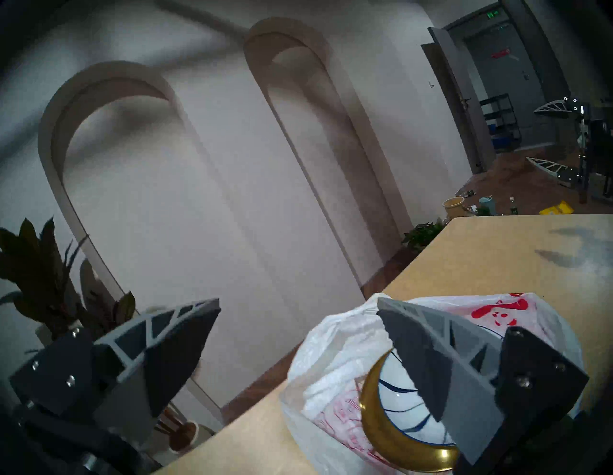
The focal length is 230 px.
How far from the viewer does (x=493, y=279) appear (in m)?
0.439

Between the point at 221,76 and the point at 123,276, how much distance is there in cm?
130.4

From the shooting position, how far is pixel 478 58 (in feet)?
12.845

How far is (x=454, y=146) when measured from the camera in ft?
9.444

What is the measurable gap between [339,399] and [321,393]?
0.112ft

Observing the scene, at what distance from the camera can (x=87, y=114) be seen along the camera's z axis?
42.69 inches

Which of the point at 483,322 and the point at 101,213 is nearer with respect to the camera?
the point at 483,322

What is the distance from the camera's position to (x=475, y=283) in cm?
45.9

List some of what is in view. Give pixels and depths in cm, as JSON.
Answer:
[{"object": "bag", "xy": [331, 365], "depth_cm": 39.1}, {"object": "striped plate", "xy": [398, 398], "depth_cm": 30.9}, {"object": "gold plate", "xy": [374, 420], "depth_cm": 29.2}]

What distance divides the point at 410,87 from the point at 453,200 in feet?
3.988

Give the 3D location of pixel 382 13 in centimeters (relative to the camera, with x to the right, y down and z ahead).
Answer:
(96.3, -270.4, 230.8)

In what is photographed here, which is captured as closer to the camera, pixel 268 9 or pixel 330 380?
pixel 330 380

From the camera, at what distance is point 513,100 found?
3.855 m

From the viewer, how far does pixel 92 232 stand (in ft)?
3.713

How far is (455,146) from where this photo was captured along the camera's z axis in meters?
2.890

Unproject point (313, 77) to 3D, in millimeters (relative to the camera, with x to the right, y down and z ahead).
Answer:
(92, -1315, 1817)

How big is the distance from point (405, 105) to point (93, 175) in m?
2.539
